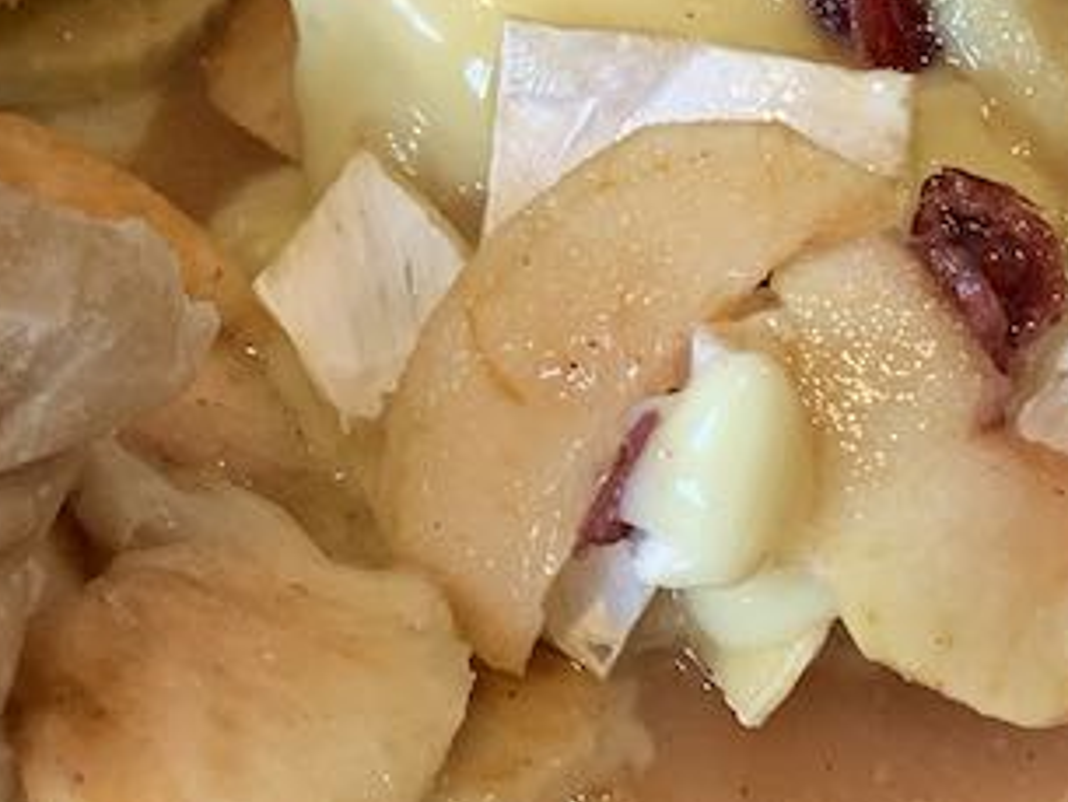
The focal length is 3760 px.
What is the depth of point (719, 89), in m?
0.365
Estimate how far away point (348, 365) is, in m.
0.367
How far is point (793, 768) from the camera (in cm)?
35.4
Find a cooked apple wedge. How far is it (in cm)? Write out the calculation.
Position in the image: (583, 348)
Endpoints: (407, 558), (772, 131)
Apparent span = sqrt((772 - 407)**2 + (558 - 131)**2) = 562 px
True span ~ 5.2 cm
Depth = focal length * true span / apparent span = 3760 * 5.2 / 562 = 34.8 cm
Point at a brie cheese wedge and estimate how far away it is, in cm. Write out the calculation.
Position in the image: (670, 92)
Endpoints: (495, 106), (912, 99)
Apparent span = sqrt((912 - 495)**2 + (106 - 99)**2) = 417 px
True span ~ 4.1 cm
Depth = focal length * true span / apparent span = 3760 * 4.1 / 417 = 37.0 cm
